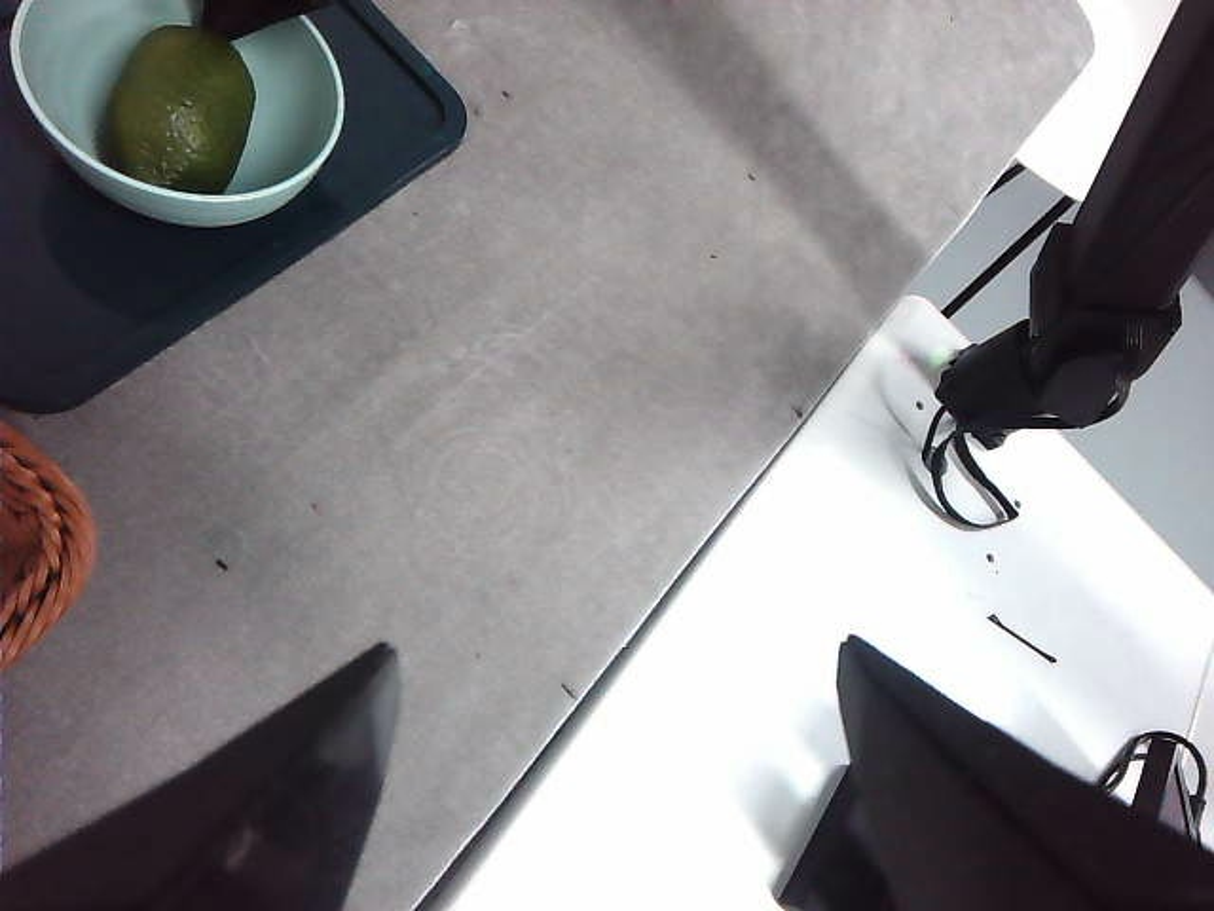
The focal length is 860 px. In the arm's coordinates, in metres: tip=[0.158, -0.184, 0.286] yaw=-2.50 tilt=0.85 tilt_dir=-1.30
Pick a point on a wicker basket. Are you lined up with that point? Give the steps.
Wicker basket: pixel (48, 532)
Where the gripper would land, going straight down: (374, 781)
Offset right in the image ≈ -0.118 m
Offset up in the image ≈ 0.067 m
Image right, in the arm's axes = (cos(yaw), sin(yaw)) = (cos(-2.50), sin(-2.50)) = (-0.801, -0.598)
Image up, in the arm's axes = (-sin(yaw), cos(yaw)) = (0.598, -0.801)
Move = offset right × image right + offset up × image up = -0.118 × (-0.801, -0.598) + 0.067 × (0.598, -0.801) = (0.135, 0.017) m
New position = tip + move = (0.158, -0.184) + (0.135, 0.017) = (0.293, -0.167) m
Distance to move = √(0.135² + 0.017²) = 0.136 m
Lined up (within 0.02 m)? 0.136 ≥ 0.02, so no
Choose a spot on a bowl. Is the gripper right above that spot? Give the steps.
Bowl: pixel (73, 46)
Where the gripper would land, going straight down: (374, 781)
Offset right in the image ≈ -0.161 m
Offset up in the image ≈ 0.274 m
Image right, in the arm's axes = (cos(yaw), sin(yaw)) = (cos(-2.50), sin(-2.50)) = (-0.801, -0.598)
Image up, in the arm's axes = (-sin(yaw), cos(yaw)) = (0.598, -0.801)
Move = offset right × image right + offset up × image up = -0.161 × (-0.801, -0.598) + 0.274 × (0.598, -0.801) = (0.293, -0.123) m
New position = tip + move = (0.158, -0.184) + (0.293, -0.123) = (0.451, -0.307) m
Distance to move = √(0.293² + (-0.123)²) = 0.318 m
Lined up (within 0.02 m)? 0.318 ≥ 0.02, so no
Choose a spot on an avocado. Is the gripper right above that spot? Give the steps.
Avocado: pixel (179, 112)
Where the gripper would land, going straight down: (374, 781)
Offset right in the image ≈ -0.115 m
Offset up in the image ≈ 0.249 m
Image right, in the arm's axes = (cos(yaw), sin(yaw)) = (cos(-2.50), sin(-2.50)) = (-0.801, -0.598)
Image up, in the arm's axes = (-sin(yaw), cos(yaw)) = (0.598, -0.801)
Move = offset right × image right + offset up × image up = -0.115 × (-0.801, -0.598) + 0.249 × (0.598, -0.801) = (0.241, -0.131) m
New position = tip + move = (0.158, -0.184) + (0.241, -0.131) = (0.399, -0.315) m
Distance to move = √(0.241² + (-0.131)²) = 0.274 m
Lined up (within 0.02 m)? 0.274 ≥ 0.02, so no
